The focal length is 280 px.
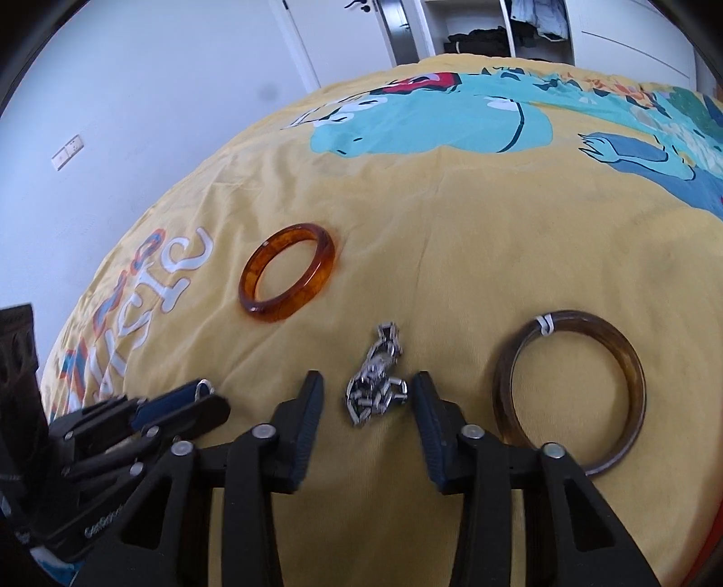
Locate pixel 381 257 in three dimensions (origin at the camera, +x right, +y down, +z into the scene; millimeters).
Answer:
(8, -29, 154)

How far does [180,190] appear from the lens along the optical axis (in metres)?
0.431

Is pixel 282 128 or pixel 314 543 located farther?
pixel 282 128

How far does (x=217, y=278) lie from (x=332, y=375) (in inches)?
5.54

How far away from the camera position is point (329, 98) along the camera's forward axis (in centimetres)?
55.7

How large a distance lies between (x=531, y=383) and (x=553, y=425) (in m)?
0.020

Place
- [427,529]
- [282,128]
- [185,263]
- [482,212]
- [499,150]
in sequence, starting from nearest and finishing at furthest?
[427,529] < [482,212] < [499,150] < [185,263] < [282,128]

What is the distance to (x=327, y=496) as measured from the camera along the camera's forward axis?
0.093 metres

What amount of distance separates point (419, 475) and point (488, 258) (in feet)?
0.352

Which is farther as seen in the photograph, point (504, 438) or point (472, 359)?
point (472, 359)

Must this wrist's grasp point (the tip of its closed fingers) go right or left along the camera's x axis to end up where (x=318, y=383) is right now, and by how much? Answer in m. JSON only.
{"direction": "left", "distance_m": 0.021}

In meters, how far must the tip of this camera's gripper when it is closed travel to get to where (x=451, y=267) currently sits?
0.071

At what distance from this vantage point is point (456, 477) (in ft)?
0.202

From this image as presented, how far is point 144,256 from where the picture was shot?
0.287 metres

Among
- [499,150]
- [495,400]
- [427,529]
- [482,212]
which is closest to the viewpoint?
[427,529]

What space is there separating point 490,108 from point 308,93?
7.090ft

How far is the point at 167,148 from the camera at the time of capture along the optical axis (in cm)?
101.7

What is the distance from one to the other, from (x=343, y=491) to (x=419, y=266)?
11.2 centimetres

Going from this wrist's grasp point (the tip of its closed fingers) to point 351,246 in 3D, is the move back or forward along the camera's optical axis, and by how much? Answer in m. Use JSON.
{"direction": "forward", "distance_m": 0.038}

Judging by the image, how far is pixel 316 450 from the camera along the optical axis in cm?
10.6

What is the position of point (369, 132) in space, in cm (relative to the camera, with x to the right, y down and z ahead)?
(0.2, -20.9, 28.5)

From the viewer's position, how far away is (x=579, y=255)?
0.117 meters

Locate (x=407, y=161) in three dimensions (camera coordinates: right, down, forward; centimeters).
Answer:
(3.3, -12.2, 20.8)

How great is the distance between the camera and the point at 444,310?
0.410 feet

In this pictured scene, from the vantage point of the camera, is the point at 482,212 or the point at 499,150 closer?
the point at 482,212

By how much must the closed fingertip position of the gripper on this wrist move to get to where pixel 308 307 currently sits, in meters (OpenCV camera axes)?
(-0.034, -0.037, 0.023)

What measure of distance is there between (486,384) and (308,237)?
0.147 metres
